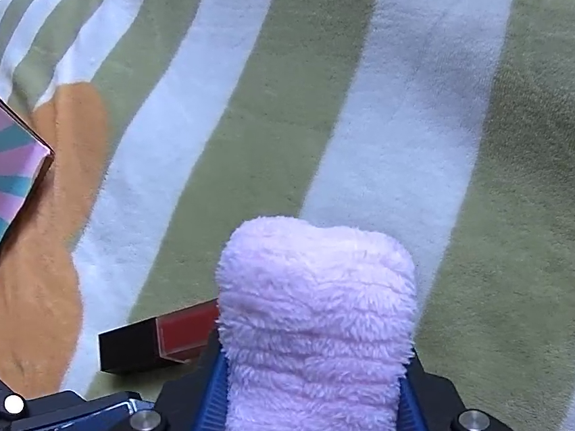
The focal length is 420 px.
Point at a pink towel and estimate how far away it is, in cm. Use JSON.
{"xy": [316, 368], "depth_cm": 9.8}
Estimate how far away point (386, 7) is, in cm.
18.9
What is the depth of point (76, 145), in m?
0.26
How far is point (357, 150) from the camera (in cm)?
18.4
